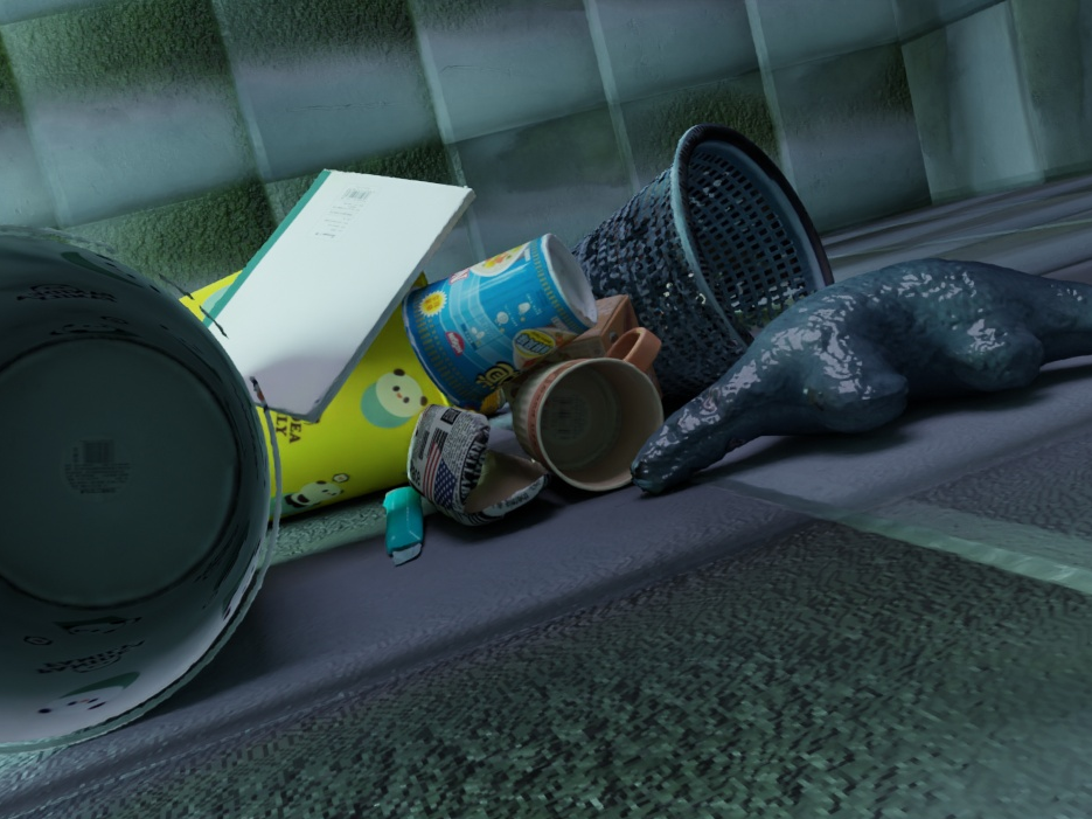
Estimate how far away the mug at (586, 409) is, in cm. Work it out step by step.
Edge pixels: (624, 334), (623, 486)
Physical span ≈ 10.2 cm
Span in the image = √((624 - 623)² + (486 - 334)²) = 152 px
Focal length ≈ 1070 px
Depth = focal length · physical span / span in the image = 1070 · 10.2 / 152 = 71.8 cm
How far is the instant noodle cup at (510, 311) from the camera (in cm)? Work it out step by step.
Edge pixels: (423, 368), (574, 255)
Physical span ≈ 13.0 cm
Span in the image = √((574 - 423)² + (368 - 255)²) = 189 px
Depth = focal length · physical span / span in the image = 1070 · 13.0 / 189 = 73.6 cm
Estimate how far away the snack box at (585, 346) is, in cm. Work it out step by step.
Edge pixels: (502, 390), (658, 382)
Physical span ≈ 12.0 cm
Span in the image = √((658 - 502)² + (390 - 382)²) = 156 px
Depth = focal length · physical span / span in the image = 1070 · 12.0 / 156 = 82.3 cm
